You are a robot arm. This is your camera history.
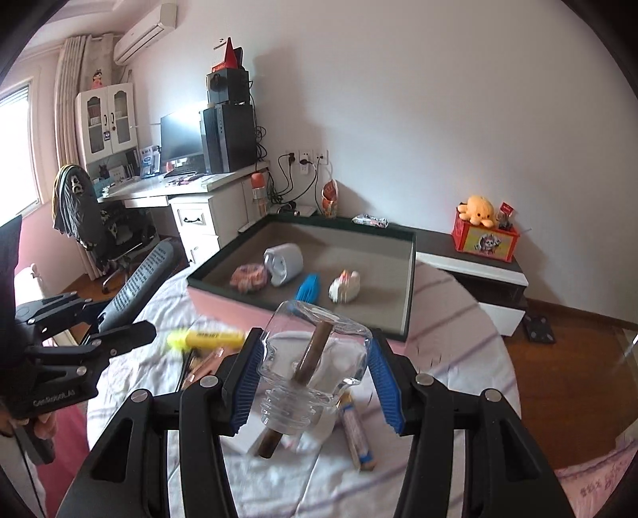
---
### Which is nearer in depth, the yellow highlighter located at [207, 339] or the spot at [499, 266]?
yellow highlighter located at [207, 339]

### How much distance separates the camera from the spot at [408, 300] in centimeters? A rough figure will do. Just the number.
27

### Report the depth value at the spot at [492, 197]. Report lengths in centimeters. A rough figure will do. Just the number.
102

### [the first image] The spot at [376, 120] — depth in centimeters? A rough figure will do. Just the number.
105

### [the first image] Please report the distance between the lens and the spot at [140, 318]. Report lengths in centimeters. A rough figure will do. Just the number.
31

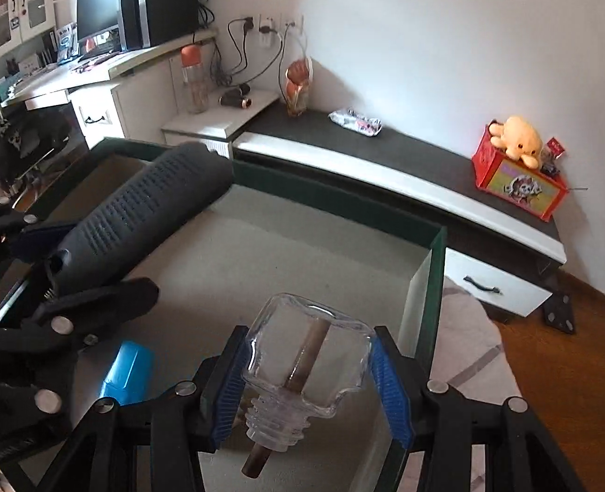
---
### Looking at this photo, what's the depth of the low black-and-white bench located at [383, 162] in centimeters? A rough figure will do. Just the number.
84

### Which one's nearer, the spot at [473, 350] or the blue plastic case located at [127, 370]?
blue plastic case located at [127, 370]

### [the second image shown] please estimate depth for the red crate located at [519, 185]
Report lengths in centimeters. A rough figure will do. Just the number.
73

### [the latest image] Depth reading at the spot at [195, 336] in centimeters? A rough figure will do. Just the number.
16

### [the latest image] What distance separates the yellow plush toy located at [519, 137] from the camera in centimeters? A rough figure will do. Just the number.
65

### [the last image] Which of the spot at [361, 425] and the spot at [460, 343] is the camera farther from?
spot at [460, 343]

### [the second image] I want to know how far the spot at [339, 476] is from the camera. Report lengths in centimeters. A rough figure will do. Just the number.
11

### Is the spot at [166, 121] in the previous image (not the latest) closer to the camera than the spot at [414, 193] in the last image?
no

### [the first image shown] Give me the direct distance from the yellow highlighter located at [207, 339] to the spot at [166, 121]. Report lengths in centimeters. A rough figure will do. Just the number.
177

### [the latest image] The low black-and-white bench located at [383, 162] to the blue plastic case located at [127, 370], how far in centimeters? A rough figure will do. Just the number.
86

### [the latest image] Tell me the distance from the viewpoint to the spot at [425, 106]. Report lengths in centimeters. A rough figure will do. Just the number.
89

